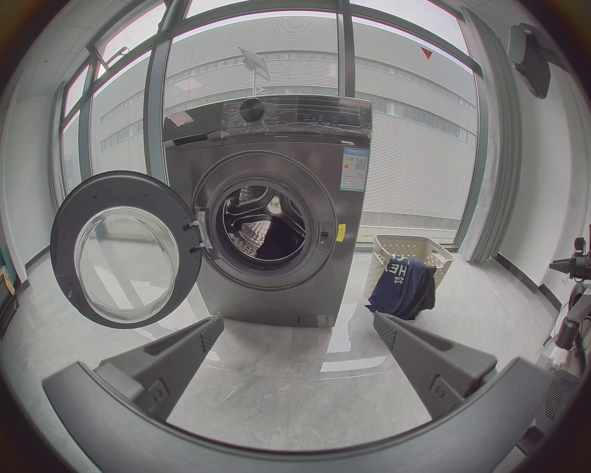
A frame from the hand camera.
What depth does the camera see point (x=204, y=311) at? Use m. Its depth is about 0.701m.
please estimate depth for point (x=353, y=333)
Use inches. Looks like 25.0in.
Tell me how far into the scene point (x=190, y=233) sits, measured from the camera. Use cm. 42.2cm from the camera.
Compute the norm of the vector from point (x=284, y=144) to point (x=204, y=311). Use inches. 32.4in
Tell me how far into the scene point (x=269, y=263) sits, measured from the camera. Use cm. 58.8cm or so.
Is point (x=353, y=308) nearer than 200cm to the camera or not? yes
